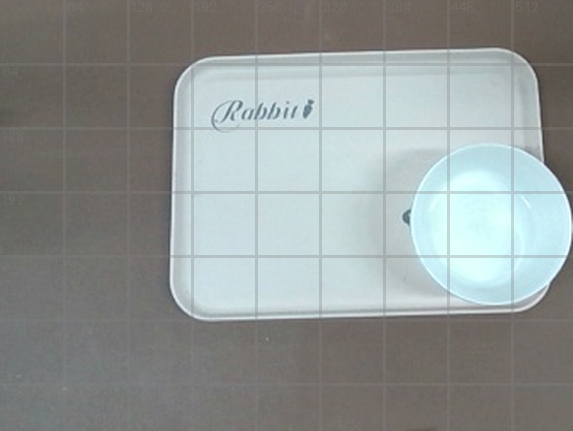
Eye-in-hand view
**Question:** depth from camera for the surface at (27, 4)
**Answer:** 60.6cm

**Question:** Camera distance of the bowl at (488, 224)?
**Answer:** 51.0cm

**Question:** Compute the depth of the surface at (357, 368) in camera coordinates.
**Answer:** 52.5cm

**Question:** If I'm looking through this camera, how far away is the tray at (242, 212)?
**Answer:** 55.4cm

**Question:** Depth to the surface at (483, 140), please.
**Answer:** 53.5cm

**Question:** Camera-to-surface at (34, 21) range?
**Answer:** 60.3cm

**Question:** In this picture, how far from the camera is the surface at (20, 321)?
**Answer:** 56.8cm

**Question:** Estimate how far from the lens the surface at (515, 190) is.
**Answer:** 50.5cm

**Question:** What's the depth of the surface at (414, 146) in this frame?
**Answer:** 54.2cm

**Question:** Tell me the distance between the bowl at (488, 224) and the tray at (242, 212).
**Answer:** 20.1cm

